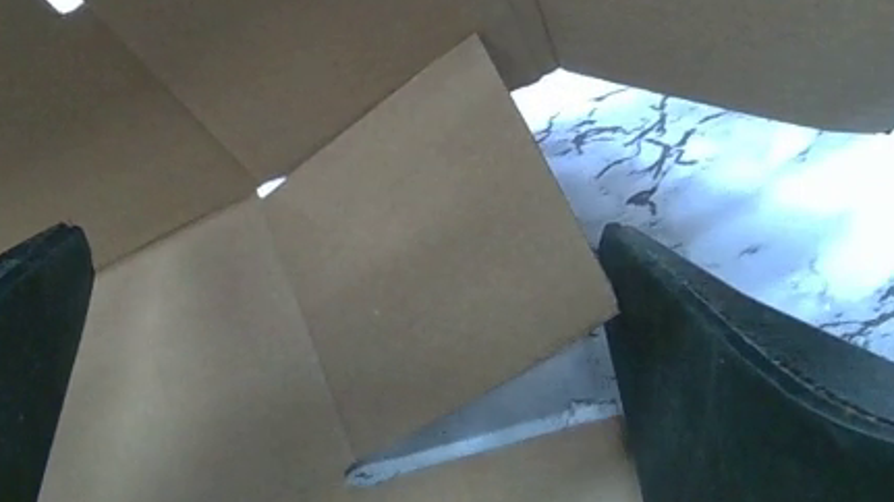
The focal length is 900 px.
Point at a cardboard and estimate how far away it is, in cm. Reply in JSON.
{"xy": [444, 276], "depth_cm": 15.6}
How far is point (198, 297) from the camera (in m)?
0.181
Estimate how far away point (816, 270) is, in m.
0.154
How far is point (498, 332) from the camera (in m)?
0.148
